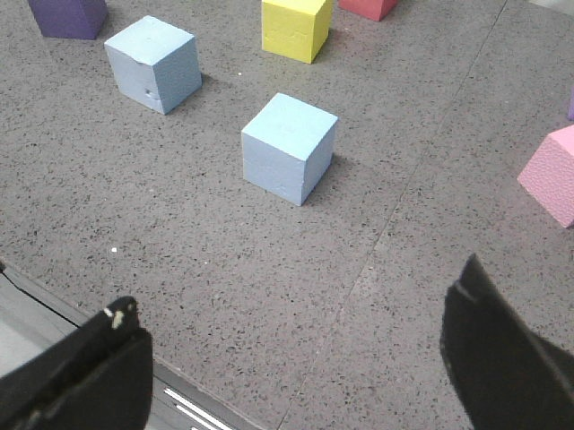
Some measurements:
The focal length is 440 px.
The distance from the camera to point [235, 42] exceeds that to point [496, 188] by 12.0 cm.
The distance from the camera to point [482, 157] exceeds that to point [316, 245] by 6.8 cm.
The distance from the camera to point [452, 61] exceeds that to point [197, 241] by 16.0 cm.
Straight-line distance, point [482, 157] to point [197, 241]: 28.0 cm.
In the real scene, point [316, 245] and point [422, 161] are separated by 14.3 cm, point to point.
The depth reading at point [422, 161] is 42.2 cm.
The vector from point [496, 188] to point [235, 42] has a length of 33.0 cm.
